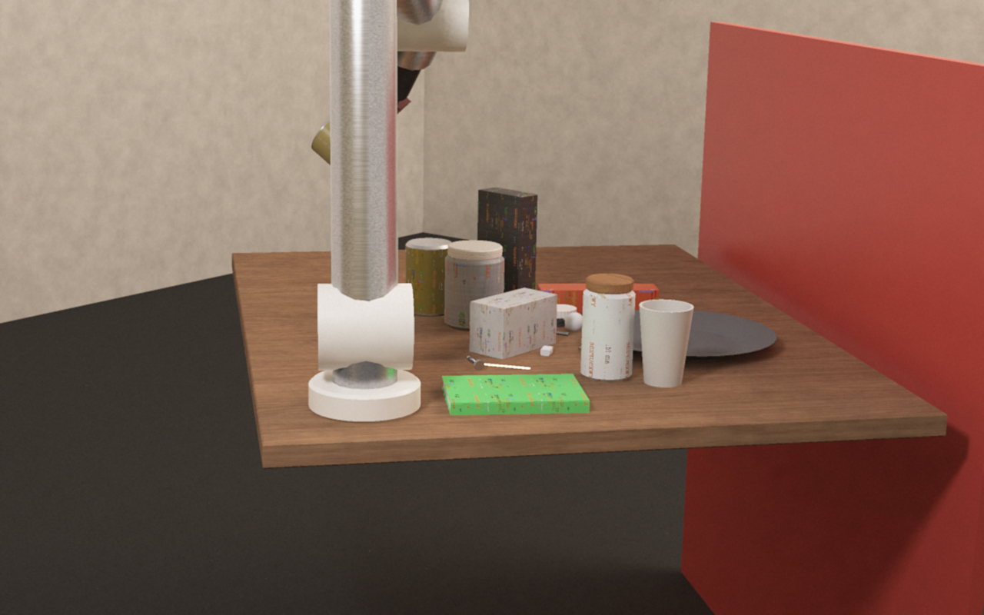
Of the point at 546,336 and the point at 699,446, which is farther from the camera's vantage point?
the point at 546,336

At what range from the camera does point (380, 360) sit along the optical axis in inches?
70.83

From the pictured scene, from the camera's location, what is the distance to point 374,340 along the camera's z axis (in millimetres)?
1782

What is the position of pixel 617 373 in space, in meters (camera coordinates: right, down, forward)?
(0.165, 0.087, 1.972)

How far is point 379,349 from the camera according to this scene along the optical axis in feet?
5.865

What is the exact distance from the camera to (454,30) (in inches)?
78.78

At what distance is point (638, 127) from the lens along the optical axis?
586.6 centimetres

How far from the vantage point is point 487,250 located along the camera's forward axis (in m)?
2.200

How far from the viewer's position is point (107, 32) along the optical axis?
16.722ft

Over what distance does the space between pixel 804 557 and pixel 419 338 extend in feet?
2.518

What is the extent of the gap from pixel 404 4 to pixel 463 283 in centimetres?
44.6

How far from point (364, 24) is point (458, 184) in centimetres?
469.7

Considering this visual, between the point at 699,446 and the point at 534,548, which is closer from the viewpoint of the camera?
the point at 699,446

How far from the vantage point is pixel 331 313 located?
5.829ft

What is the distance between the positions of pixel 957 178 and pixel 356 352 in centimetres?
80.5

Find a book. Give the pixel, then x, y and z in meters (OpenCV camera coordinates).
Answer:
(514,394), at (0.028, 0.108, 1.865)

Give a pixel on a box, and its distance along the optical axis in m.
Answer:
(510, 231), 2.311 m

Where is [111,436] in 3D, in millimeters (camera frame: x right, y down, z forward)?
(-972, 329, 3848)

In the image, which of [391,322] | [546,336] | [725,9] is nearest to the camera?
[391,322]
